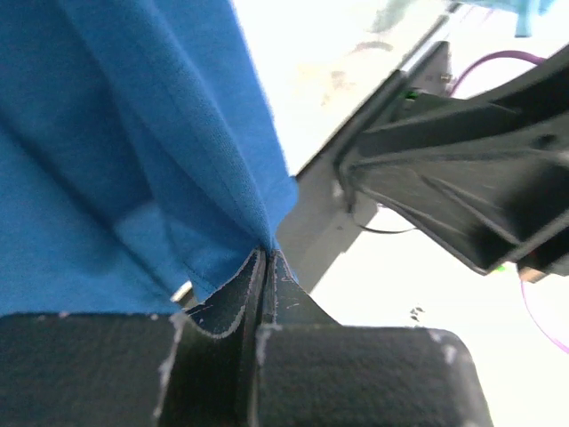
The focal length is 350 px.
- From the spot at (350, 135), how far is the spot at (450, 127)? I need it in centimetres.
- They're about 12.3 centimetres apart.
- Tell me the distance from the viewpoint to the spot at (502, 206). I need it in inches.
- Approximately 5.8 inches.
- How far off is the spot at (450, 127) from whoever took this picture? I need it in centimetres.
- Depth: 17.0 centimetres.
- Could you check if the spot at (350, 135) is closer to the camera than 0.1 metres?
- No.
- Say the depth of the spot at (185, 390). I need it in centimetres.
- Its depth is about 4.0 centimetres.
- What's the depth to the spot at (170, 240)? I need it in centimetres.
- Estimated at 18.2 centimetres.
